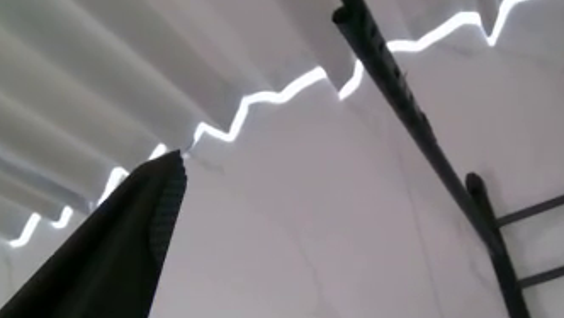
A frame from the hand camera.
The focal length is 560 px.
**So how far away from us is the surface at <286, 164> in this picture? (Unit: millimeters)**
About 1555 mm

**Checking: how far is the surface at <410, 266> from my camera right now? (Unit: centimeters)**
About 121.1 cm

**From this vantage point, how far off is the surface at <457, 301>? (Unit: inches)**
About 43.9 in

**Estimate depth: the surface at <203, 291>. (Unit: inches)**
About 58.2 in

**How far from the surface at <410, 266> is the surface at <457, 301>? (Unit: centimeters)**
About 13.8 cm

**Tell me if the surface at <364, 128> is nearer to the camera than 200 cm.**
Yes

